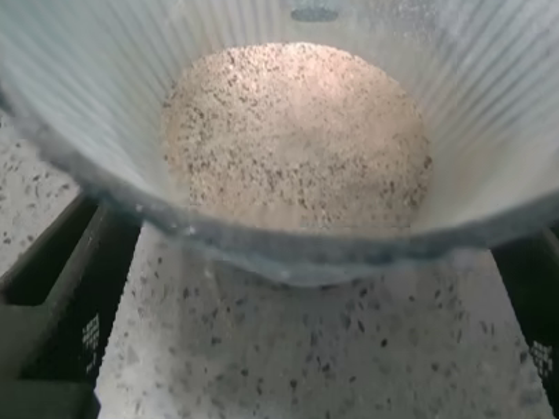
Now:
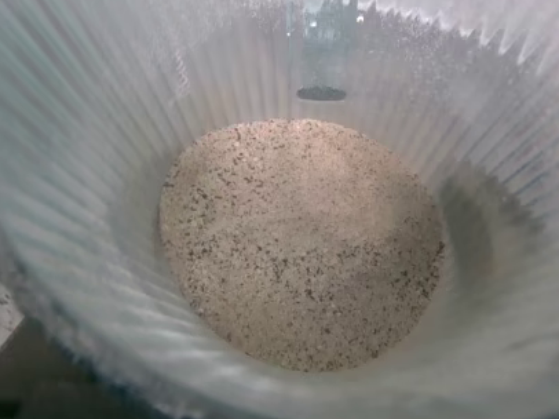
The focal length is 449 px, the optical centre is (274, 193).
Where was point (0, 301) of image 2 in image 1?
out of view
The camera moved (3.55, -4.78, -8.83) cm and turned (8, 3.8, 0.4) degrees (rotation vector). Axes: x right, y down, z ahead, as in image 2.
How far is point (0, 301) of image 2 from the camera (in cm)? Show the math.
Same point in image 1: out of view, so can't triangulate
Depth ≈ 23.6 cm
